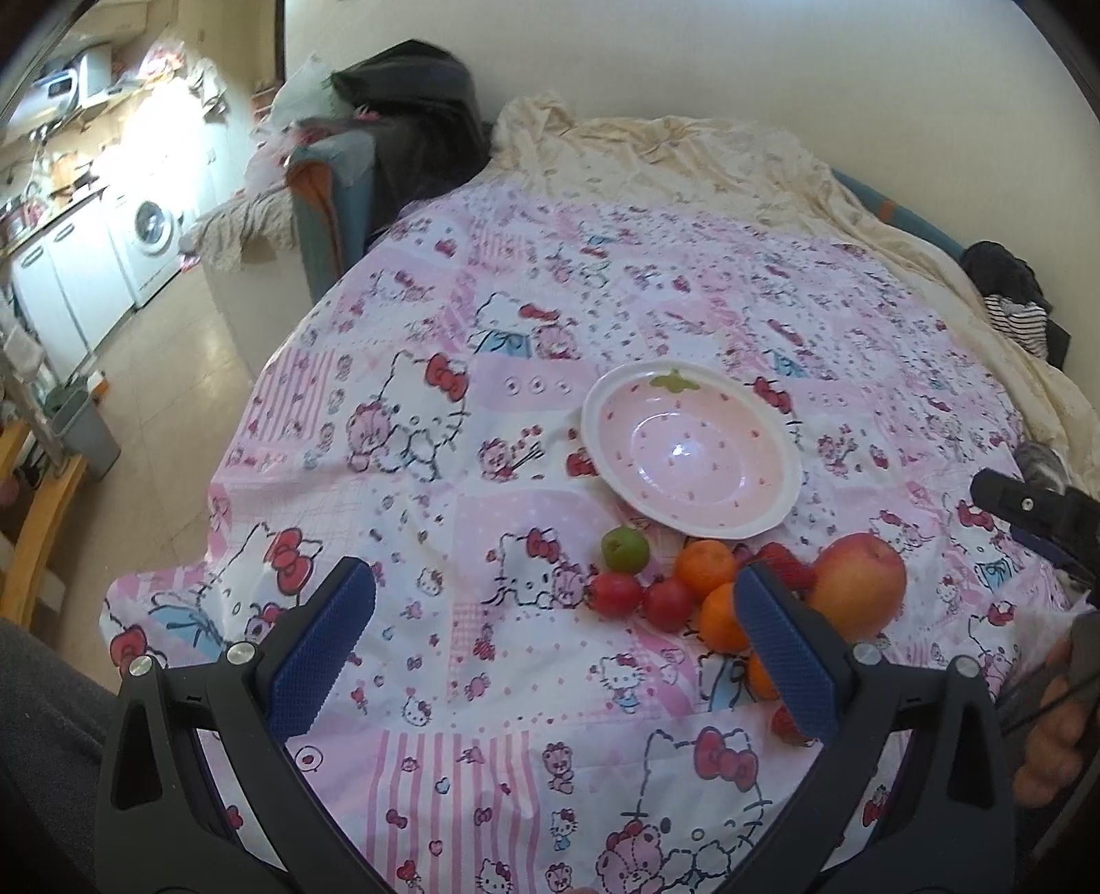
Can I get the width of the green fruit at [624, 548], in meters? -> It's about 0.032 m across.
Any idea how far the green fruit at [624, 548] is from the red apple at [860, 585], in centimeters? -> It's about 16.4 cm.
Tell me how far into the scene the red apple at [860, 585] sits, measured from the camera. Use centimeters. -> I'd say 21.0 cm.
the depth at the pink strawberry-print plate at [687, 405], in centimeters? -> Approximately 40.0 cm.
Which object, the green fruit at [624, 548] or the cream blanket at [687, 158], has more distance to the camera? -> Looks like the cream blanket.
